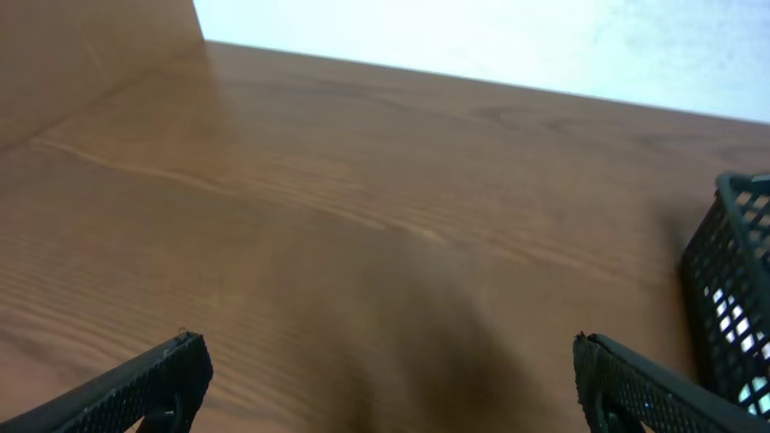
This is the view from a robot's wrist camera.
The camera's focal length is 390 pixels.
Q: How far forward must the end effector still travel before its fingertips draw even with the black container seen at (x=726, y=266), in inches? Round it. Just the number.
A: 6
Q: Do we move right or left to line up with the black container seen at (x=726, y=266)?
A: right
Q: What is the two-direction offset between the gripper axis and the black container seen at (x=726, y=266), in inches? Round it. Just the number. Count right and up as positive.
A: 9, -3
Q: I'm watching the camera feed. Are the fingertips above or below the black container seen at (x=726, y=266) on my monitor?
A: below
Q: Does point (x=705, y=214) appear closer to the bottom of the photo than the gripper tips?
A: no
